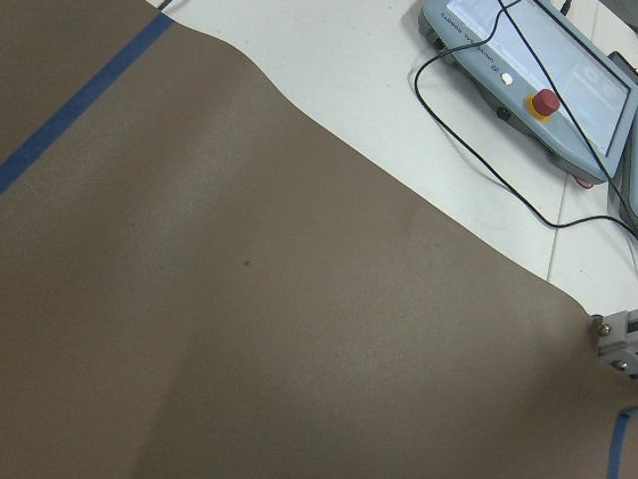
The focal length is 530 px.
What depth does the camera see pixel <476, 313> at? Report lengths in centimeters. 34.7
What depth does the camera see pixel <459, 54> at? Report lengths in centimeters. 59.3
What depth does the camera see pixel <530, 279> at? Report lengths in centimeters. 37.9
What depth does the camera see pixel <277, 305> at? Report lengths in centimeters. 28.9
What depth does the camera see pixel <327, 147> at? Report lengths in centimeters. 34.9
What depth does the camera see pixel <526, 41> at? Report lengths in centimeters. 65.2
